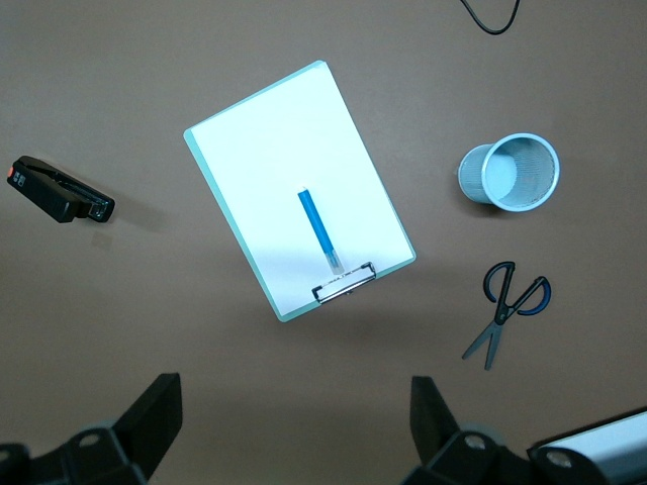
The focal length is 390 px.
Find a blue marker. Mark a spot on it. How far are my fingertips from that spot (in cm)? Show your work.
Where the fingertips would meet: pixel (300, 386), depth: about 16.4 cm
Blue marker: pixel (336, 265), depth: about 56.3 cm
Ahead = object depth - fingertip depth = 56.3 - 16.4 = 39.9 cm
Right of the fingertips: about 2.5 cm
Down from the fingertips: about -3.0 cm
Straight-line distance = sqrt(ahead^2 + right^2 + down^2) = sqrt(39.9^2 + 2.5^2 + (-3.0)^2) = 40.1 cm
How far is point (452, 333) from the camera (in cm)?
57.3
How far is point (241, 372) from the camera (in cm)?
59.3
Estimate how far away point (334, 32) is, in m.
0.528
